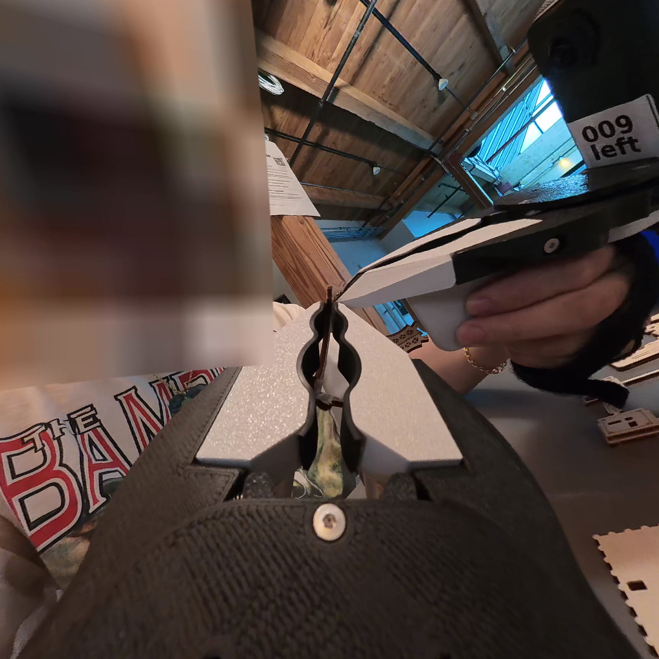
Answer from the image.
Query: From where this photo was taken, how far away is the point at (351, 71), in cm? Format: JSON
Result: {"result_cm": 292.4}
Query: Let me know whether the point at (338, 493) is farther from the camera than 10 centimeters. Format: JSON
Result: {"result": true}
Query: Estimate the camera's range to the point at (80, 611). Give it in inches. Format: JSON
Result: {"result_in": 1.7}
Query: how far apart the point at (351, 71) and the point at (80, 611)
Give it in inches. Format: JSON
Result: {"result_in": 157.7}
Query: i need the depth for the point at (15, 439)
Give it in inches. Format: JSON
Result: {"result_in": 9.1}
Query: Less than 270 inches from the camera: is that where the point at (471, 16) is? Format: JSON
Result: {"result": true}
